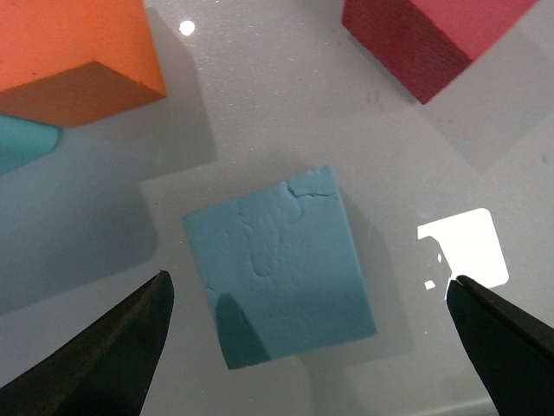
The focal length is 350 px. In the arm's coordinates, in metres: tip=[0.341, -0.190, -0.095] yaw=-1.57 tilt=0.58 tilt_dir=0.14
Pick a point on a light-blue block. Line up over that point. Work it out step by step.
Light-blue block: at (278, 259)
Going straight down, the gripper lands at: (306, 276)
Offset right in the image ≈ -0.010 m
Offset up in the image ≈ 0.005 m
Image right, in the arm's axes = (cos(yaw), sin(yaw)) = (cos(-1.57), sin(-1.57)) = (0.001, -1.000)
Image up, in the arm's axes = (-sin(yaw), cos(yaw)) = (1.000, 0.001)
Move = offset right * image right + offset up * image up = -0.010 * (0.001, -1.000) + 0.005 * (1.000, 0.001) = (0.005, 0.010) m
Goal = tip + move = (0.341, -0.190) + (0.005, 0.010) = (0.346, -0.180) m
Distance to move = sqrt(0.005^2 + 0.010^2) = 0.011 m
Lined up before the move (within 0.02 m)? 0.011 < 0.02, so yes
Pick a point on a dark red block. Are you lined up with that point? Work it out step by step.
Dark red block: at (433, 34)
Going straight down, the gripper lands at: (306, 276)
Offset right in the image ≈ 0.044 m
Offset up in the image ≈ 0.085 m
Image right, in the arm's axes = (cos(yaw), sin(yaw)) = (cos(-1.57), sin(-1.57)) = (0.001, -1.000)
Image up, in the arm's axes = (-sin(yaw), cos(yaw)) = (1.000, 0.001)
Move = offset right * image right + offset up * image up = 0.044 * (0.001, -1.000) + 0.085 * (1.000, 0.001) = (0.085, -0.044) m
Goal = tip + move = (0.341, -0.190) + (0.085, -0.044) = (0.426, -0.234) m
Distance to move = sqrt(0.085^2 + (-0.044)^2) = 0.096 m
Lined up (within 0.02 m)? 0.096 >= 0.02, so no
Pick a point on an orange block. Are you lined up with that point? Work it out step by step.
Orange block: at (69, 43)
Going straight down, the gripper lands at: (306, 276)
Offset right in the image ≈ -0.091 m
Offset up in the image ≈ 0.085 m
Image right, in the arm's axes = (cos(yaw), sin(yaw)) = (cos(-1.57), sin(-1.57)) = (0.001, -1.000)
Image up, in the arm's axes = (-sin(yaw), cos(yaw)) = (1.000, 0.001)
Move = offset right * image right + offset up * image up = -0.091 * (0.001, -1.000) + 0.085 * (1.000, 0.001) = (0.085, 0.091) m
Goal = tip + move = (0.341, -0.190) + (0.085, 0.091) = (0.426, -0.099) m
Distance to move = sqrt(0.085^2 + 0.091^2) = 0.125 m
Lined up (within 0.02 m)? 0.125 >= 0.02, so no
